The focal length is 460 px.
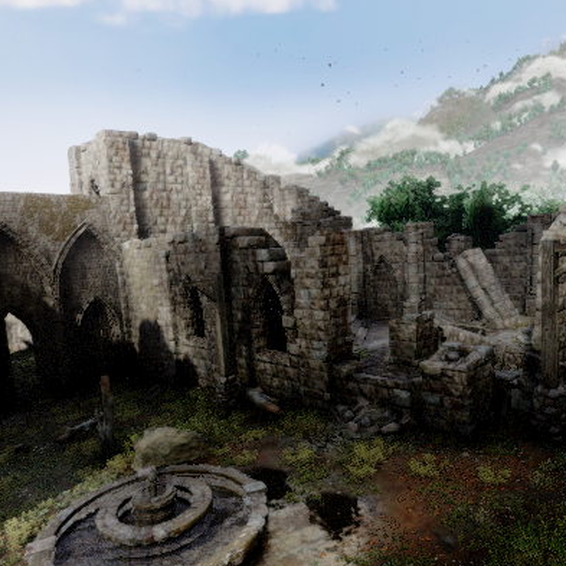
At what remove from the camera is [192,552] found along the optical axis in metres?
7.55

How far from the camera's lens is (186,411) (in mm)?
16689

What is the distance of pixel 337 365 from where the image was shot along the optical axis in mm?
14600

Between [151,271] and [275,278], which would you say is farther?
[151,271]

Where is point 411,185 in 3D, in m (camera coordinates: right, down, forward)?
(12.64, -9.55, 45.56)

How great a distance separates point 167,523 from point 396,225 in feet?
121

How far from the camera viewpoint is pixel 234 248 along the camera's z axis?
18.1 meters

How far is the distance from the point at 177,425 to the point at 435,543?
9006 millimetres

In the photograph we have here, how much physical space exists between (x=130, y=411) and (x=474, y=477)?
492 inches

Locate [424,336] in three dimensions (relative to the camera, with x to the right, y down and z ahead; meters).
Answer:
(5.62, 2.14, 18.06)

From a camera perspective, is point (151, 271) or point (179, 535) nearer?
point (179, 535)

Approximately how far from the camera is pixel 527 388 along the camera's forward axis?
13325 mm

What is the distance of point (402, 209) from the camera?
4567cm

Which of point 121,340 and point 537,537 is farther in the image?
point 121,340

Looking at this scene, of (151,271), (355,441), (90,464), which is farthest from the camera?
(151,271)

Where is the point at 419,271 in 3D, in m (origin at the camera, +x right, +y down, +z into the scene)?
(8.35, -0.66, 27.90)

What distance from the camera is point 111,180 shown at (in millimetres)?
25419

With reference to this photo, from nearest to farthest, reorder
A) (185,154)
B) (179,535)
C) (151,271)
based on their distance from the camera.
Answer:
(179,535) < (151,271) < (185,154)

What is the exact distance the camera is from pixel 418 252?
91.4 ft

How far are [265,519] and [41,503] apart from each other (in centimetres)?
601

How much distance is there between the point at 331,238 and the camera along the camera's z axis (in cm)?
1461

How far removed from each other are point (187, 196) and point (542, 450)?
23.8 meters

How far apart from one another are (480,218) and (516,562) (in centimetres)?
3123
